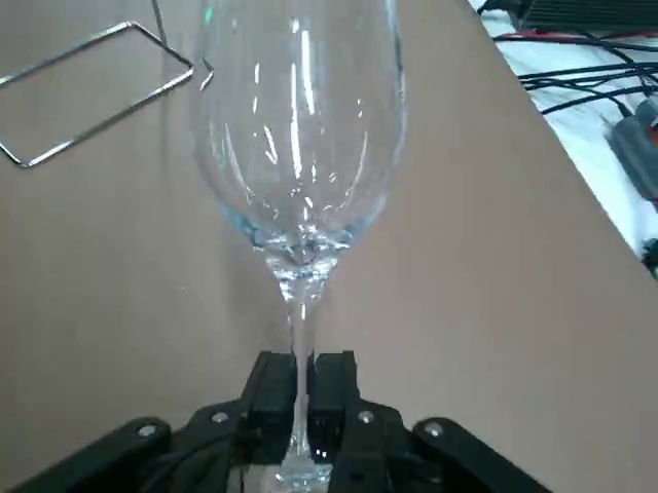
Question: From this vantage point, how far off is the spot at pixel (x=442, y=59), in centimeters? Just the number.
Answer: 48.1

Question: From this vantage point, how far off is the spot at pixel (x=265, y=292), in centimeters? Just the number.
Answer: 31.8

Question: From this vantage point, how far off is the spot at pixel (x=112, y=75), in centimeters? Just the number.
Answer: 41.9

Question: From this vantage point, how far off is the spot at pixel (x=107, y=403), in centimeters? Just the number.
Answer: 26.8

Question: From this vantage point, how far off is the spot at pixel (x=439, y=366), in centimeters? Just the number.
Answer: 30.0

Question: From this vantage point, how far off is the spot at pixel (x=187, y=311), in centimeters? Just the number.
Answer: 30.4

